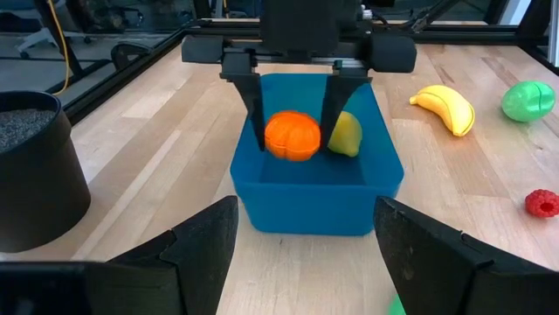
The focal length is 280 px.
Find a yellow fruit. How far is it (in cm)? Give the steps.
Pixel: (346, 134)
Endpoints: (342, 153), (353, 115)
Size in the image = √((353 - 342)² + (153 - 115)²) = 40 px
Actual size ≈ 4.2 cm
Depth = focal length × actual size / size in the image = 280 × 4.2 / 40 = 29.4 cm
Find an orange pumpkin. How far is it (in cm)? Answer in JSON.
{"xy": [293, 136], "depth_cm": 24.5}
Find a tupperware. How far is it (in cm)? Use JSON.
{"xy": [307, 206], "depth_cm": 20.7}
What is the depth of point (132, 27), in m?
3.466
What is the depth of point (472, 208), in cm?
25.6
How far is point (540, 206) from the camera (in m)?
0.240
